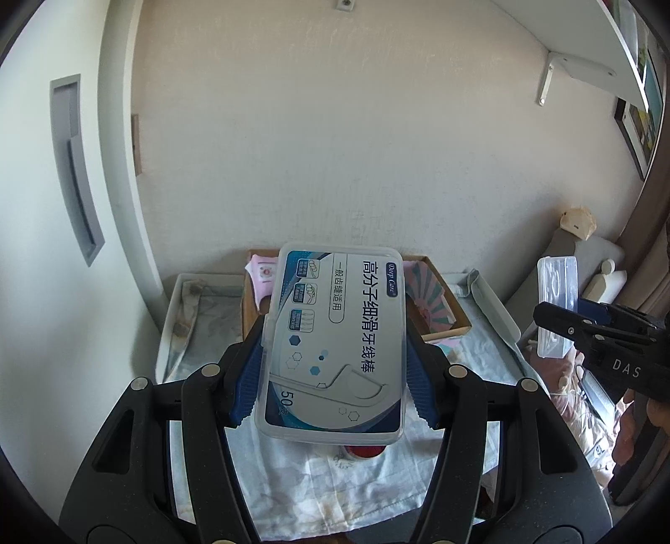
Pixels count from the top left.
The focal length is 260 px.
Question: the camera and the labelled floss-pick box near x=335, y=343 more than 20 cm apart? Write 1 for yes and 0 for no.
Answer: 0

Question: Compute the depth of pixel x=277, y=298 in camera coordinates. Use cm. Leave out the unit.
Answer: 11.1

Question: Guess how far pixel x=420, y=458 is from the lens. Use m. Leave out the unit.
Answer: 0.261

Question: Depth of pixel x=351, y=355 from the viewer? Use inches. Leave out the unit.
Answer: 4.0

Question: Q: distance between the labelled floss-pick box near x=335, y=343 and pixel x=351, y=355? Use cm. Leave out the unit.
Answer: 0.8

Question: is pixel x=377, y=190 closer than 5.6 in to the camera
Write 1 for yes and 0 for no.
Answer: 0

